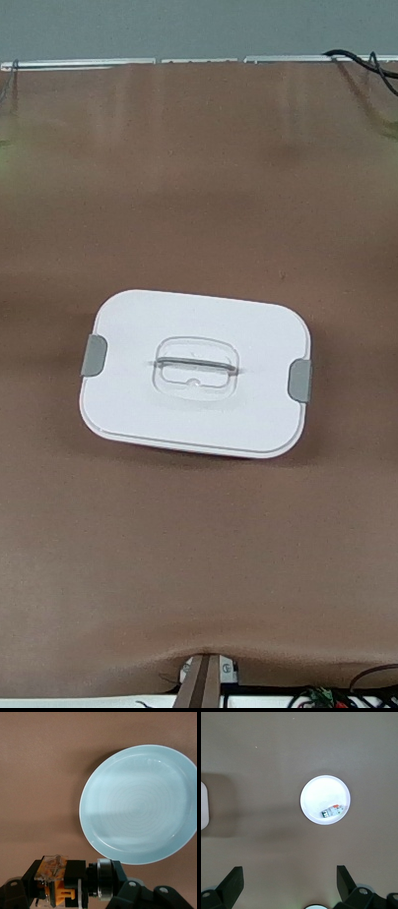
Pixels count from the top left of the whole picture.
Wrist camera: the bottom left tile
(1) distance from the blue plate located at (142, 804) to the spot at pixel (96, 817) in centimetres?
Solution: 7.4
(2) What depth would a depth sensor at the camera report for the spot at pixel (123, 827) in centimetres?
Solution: 25.8
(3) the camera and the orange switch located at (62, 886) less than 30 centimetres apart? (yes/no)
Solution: yes
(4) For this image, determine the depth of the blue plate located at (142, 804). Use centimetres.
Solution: 25.0
